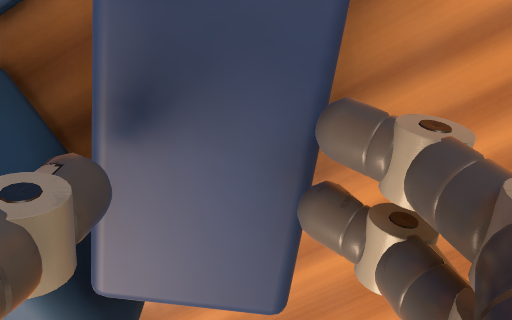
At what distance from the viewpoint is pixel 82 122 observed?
0.939ft

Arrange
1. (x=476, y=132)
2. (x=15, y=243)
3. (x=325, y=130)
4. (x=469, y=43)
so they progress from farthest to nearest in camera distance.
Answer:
(x=476, y=132), (x=469, y=43), (x=325, y=130), (x=15, y=243)

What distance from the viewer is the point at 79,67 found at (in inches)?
10.76

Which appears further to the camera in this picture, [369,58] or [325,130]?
[369,58]

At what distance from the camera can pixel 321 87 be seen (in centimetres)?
16.7

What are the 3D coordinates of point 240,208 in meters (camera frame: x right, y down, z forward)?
(-0.006, 0.020, 0.185)

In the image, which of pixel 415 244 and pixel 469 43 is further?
pixel 469 43

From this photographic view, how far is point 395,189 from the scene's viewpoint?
126 mm

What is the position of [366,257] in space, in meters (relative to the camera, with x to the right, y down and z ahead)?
(0.033, 0.029, 0.139)

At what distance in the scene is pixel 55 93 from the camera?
27.9 centimetres

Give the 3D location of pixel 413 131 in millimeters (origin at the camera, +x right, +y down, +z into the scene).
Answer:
(41, -7, 120)

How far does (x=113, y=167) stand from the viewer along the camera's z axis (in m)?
0.178

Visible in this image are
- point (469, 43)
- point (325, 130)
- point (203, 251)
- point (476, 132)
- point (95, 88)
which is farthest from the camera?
point (476, 132)

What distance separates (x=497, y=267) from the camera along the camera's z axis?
0.253 feet

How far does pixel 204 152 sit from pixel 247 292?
6.8 cm

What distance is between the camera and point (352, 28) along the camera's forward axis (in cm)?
26.5

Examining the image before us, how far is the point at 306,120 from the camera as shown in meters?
0.171

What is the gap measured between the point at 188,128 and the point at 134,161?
0.025 metres

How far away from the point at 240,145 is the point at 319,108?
33 mm

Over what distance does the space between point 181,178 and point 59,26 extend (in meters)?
0.146

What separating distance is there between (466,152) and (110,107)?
121 millimetres

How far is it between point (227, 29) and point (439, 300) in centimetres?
10.7
